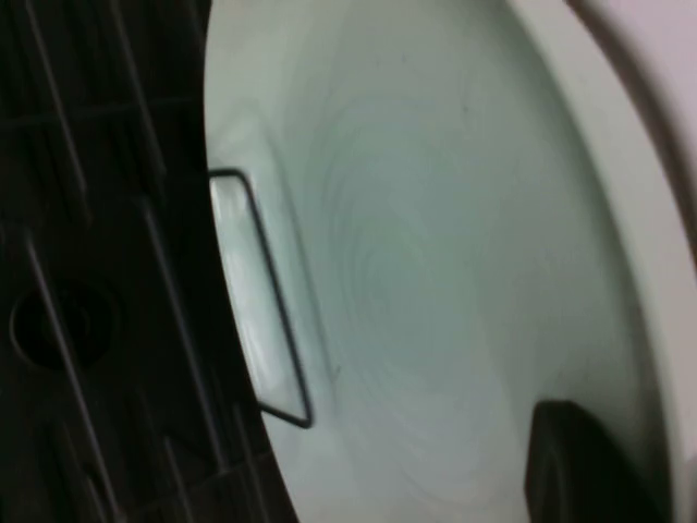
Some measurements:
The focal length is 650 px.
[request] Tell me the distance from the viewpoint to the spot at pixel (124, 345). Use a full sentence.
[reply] Relative to the camera, the spot at pixel (124, 345) sits at a depth of 259 millimetres.
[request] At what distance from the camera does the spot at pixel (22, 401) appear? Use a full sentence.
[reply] The spot at pixel (22, 401) is at a depth of 244 millimetres.
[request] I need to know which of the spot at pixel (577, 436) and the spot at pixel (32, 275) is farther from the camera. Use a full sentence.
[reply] In this photo, of the spot at pixel (577, 436) and the spot at pixel (32, 275), the more distant one is the spot at pixel (32, 275).
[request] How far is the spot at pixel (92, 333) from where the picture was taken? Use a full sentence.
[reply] Seen from the camera, the spot at pixel (92, 333) lies at a depth of 253 millimetres.
